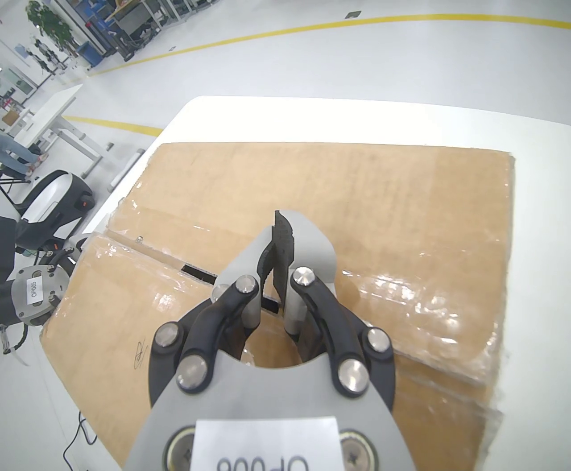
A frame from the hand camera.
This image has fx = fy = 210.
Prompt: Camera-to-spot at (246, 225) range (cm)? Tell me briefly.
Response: Around 15.3cm.

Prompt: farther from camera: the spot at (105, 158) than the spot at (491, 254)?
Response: yes

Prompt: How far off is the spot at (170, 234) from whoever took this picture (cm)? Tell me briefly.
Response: Around 18.1cm.

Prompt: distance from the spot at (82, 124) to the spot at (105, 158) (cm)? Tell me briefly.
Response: Just about 180.9cm.

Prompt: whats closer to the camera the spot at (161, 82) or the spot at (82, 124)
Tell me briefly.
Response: the spot at (161, 82)

